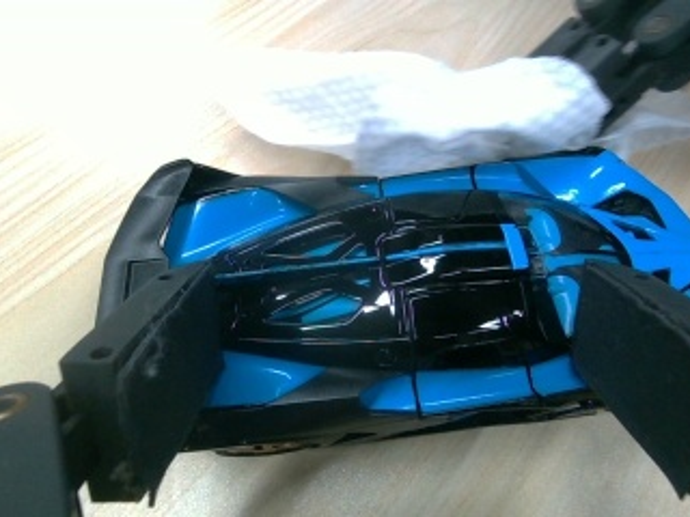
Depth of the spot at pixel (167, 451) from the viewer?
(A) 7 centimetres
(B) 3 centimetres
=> A
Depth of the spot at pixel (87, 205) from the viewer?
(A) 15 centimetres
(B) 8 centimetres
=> A
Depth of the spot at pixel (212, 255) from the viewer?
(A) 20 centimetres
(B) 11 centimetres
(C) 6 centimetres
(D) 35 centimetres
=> B
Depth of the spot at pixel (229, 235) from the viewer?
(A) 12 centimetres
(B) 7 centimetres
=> A
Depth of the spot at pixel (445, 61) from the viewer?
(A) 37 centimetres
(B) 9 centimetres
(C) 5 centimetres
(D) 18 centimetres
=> D
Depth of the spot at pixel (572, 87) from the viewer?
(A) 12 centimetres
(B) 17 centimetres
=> A
